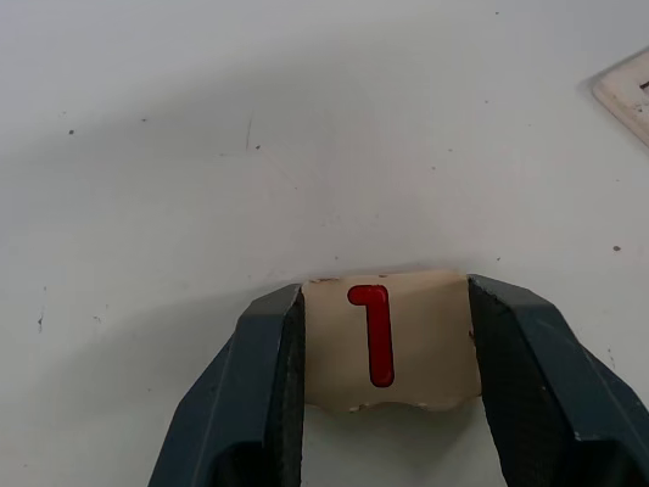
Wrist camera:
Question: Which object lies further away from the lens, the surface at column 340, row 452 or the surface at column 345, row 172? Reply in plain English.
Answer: Between the surface at column 340, row 452 and the surface at column 345, row 172, the more distant from the lens is the surface at column 345, row 172.

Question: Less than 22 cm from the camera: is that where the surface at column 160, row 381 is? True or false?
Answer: True.

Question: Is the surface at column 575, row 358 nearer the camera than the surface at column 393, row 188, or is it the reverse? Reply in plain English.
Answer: Looking at the surface at column 575, row 358 and the surface at column 393, row 188, what sits nearer the lens is the surface at column 575, row 358.

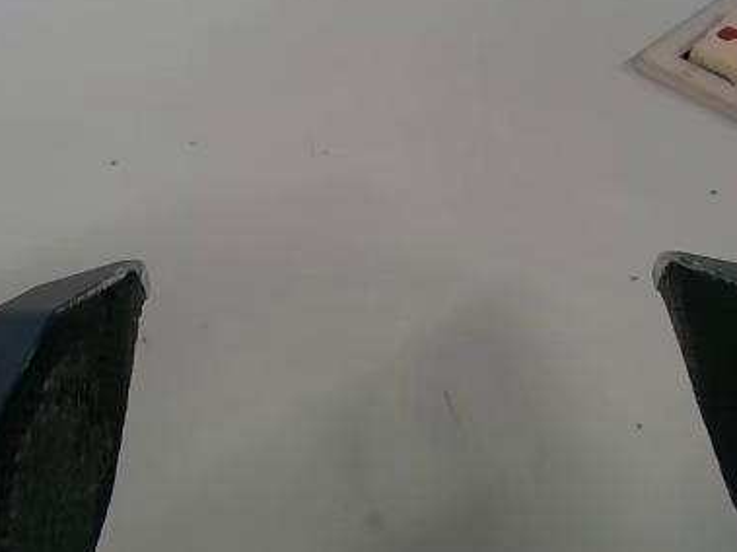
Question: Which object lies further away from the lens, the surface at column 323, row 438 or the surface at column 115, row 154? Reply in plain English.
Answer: Between the surface at column 323, row 438 and the surface at column 115, row 154, the more distant from the lens is the surface at column 115, row 154.

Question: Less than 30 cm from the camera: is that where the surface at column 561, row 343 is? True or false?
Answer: True.

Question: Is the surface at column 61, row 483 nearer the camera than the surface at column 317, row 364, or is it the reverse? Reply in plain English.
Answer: Looking at the surface at column 61, row 483 and the surface at column 317, row 364, what sits nearer the lens is the surface at column 61, row 483.

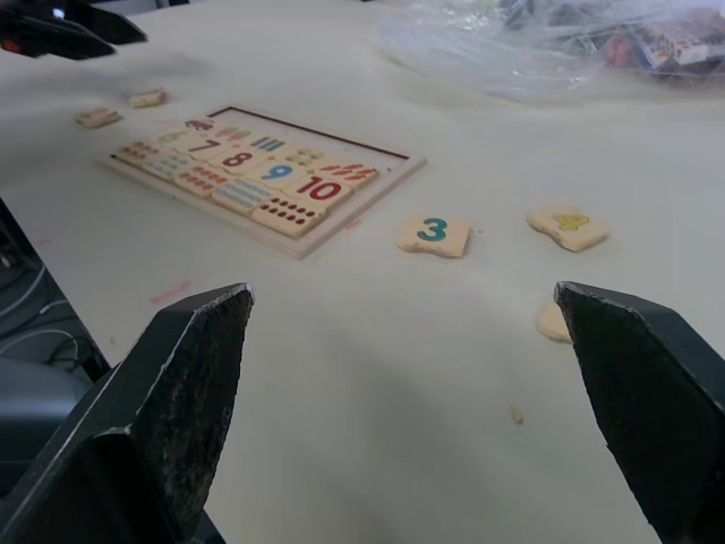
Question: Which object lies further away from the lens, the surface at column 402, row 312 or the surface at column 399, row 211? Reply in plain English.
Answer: Between the surface at column 402, row 312 and the surface at column 399, row 211, the more distant from the lens is the surface at column 399, row 211.

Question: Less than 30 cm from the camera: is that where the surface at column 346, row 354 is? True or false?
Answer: True.

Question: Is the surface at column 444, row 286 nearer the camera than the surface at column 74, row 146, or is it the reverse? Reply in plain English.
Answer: Looking at the surface at column 444, row 286 and the surface at column 74, row 146, what sits nearer the lens is the surface at column 444, row 286.

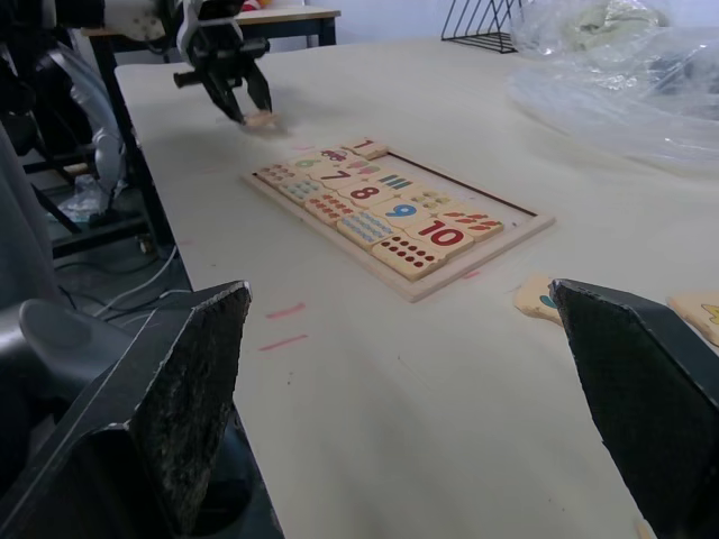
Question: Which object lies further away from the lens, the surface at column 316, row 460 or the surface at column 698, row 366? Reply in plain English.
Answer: Between the surface at column 316, row 460 and the surface at column 698, row 366, the more distant from the lens is the surface at column 316, row 460.

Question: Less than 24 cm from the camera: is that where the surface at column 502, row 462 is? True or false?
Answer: True.

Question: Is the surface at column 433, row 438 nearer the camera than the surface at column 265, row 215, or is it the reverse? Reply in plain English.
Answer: Looking at the surface at column 433, row 438 and the surface at column 265, row 215, what sits nearer the lens is the surface at column 433, row 438.

